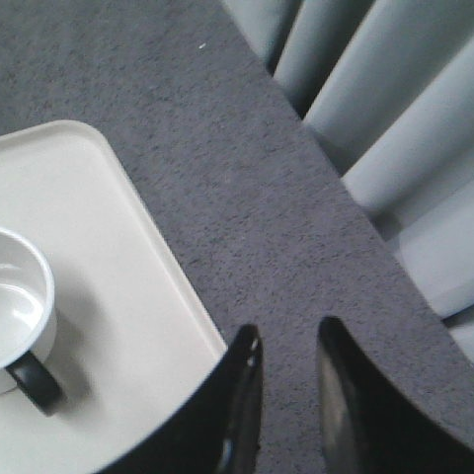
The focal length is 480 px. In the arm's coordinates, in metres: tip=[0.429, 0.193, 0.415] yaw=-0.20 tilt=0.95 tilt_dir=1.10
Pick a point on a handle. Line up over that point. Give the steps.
Handle: pixel (28, 370)
Spot straight below the gripper: (159, 468)
Error right in the picture ≈ -0.088 m
Error up in the picture ≈ 0.043 m
Picture right, in the arm's axes = (cos(yaw), sin(yaw)) = (cos(-0.20), sin(-0.20)) = (0.980, -0.199)
Picture up, in the arm's axes = (-sin(yaw), cos(yaw)) = (0.199, 0.980)
Move = error right × picture right + error up × picture up = -0.088 × (0.980, -0.199) + 0.043 × (0.199, 0.980) = (-0.078, 0.060) m
New position = tip + move = (0.429, 0.193) + (-0.078, 0.060) = (0.351, 0.253) m
Distance to move = √((-0.078)² + 0.060²) = 0.098 m
Lined up to begin with (within 0.02 m)? 0.098 ≥ 0.02, so no
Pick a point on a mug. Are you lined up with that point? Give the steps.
Mug: pixel (15, 313)
Spot straight below the gripper: (159, 468)
Error right in the picture ≈ -0.116 m
Error up in the picture ≈ 0.099 m
Picture right, in the arm's axes = (cos(yaw), sin(yaw)) = (cos(-0.20), sin(-0.20)) = (0.980, -0.199)
Picture up, in the arm's axes = (-sin(yaw), cos(yaw)) = (0.199, 0.980)
Move = error right × picture right + error up × picture up = -0.116 × (0.980, -0.199) + 0.099 × (0.199, 0.980) = (-0.094, 0.120) m
New position = tip + move = (0.429, 0.193) + (-0.094, 0.120) = (0.335, 0.313) m
Distance to move = √((-0.094)² + 0.120²) = 0.152 m
Lined up (within 0.02 m)? 0.152 ≥ 0.02, so no
